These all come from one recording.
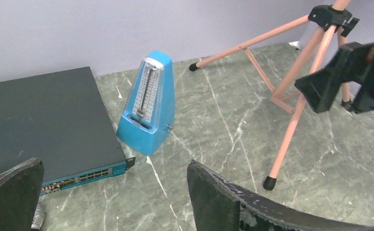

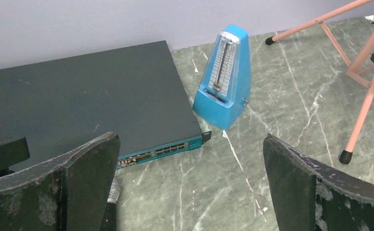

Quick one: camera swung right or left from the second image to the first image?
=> Right.
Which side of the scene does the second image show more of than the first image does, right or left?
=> Left.
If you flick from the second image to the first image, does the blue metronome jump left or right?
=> Left.
